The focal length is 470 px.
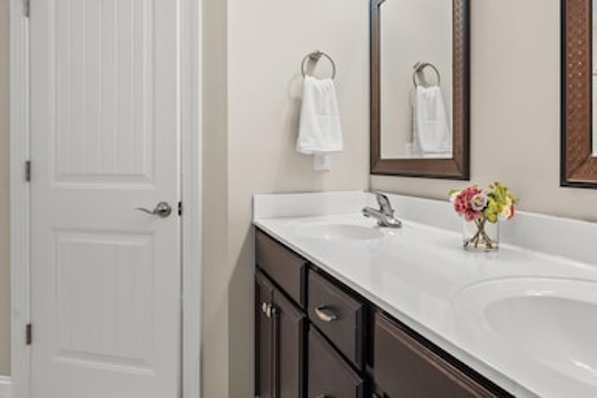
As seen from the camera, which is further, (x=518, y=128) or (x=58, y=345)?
(x=58, y=345)

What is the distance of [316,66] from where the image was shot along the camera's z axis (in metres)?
2.08

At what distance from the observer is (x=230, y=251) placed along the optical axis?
202 cm

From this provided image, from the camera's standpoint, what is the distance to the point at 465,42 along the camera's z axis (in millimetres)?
1464

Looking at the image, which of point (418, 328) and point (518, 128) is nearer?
point (418, 328)

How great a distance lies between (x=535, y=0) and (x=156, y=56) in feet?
4.78

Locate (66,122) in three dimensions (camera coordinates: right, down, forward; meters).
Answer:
(-0.97, -0.33, 2.12)

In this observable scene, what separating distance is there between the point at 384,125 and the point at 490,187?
77 centimetres

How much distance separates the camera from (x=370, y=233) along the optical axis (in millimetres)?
1743

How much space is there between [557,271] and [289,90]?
1.35 m

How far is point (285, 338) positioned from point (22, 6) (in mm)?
1794

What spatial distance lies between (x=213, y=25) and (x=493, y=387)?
1.74 m

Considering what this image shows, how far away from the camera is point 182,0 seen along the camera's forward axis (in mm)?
1943

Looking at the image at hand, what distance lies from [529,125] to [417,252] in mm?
475

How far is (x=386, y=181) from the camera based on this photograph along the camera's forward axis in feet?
6.73

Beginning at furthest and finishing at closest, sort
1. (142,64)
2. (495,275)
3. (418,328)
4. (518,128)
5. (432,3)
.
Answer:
(142,64) → (432,3) → (518,128) → (495,275) → (418,328)

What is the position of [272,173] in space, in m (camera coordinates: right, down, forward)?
(-0.10, -0.11, 2.05)

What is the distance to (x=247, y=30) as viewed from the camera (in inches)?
77.0

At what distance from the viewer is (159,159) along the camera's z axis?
2.01 meters

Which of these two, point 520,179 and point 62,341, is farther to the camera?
point 62,341

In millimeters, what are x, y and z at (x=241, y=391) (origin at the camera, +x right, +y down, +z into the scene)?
(-219, 779, 2062)

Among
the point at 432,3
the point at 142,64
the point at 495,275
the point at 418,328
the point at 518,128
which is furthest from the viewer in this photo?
the point at 142,64

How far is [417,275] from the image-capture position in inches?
40.8
